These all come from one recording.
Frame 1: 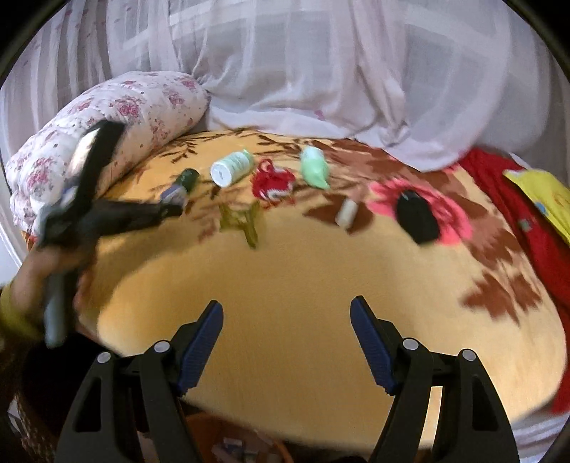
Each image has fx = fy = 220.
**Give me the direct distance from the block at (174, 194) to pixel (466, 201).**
About 53.3 cm

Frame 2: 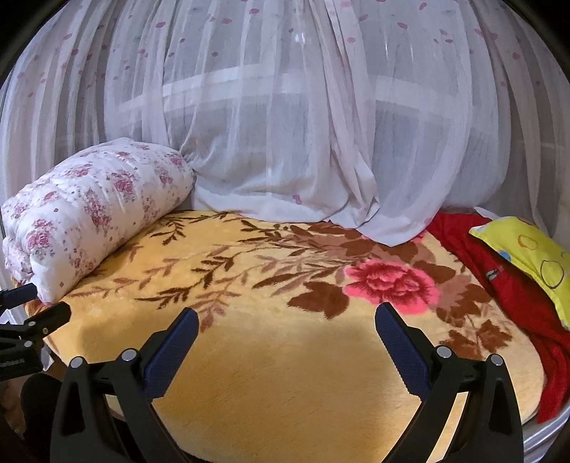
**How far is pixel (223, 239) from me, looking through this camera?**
About 55.7 cm

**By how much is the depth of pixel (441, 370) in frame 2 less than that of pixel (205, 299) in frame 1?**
12.0 cm

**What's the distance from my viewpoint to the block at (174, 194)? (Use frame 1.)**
About 23.9 cm

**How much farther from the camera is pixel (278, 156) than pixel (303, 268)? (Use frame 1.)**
About 24.3 cm

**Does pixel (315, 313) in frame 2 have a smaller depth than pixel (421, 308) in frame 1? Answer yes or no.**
No

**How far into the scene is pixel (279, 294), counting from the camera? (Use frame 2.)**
About 37.6 cm

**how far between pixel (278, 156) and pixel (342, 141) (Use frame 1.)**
About 19.8 cm

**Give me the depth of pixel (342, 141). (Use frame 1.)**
About 52.4 cm

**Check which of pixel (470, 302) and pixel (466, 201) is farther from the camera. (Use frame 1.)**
Pixel (466, 201)

